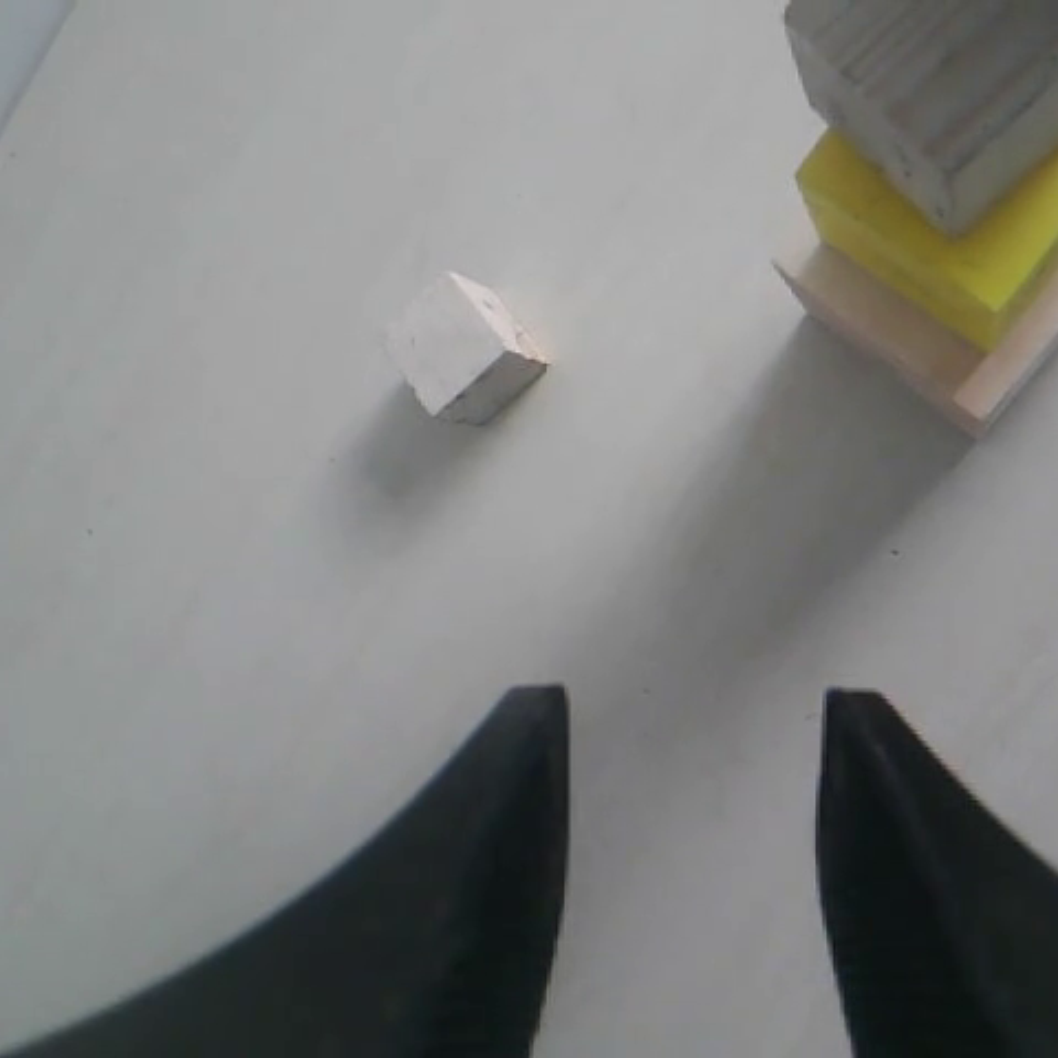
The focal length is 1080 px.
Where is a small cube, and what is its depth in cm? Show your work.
Pixel: (459, 347)
Opposite edges: (416, 300), (505, 404)
Apparent size = sqrt((505 - 416)^2 + (404 - 300)^2) = 137 px
Actual size: about 5.2 cm
Distance = focal length * actual size / apparent size = 1080 * 5.2 / 137 = 41.0 cm
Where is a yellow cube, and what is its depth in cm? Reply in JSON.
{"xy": [973, 281], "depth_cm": 25.3}
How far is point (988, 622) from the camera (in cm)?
38.4
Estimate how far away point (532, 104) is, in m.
0.435
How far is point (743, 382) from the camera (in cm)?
40.9
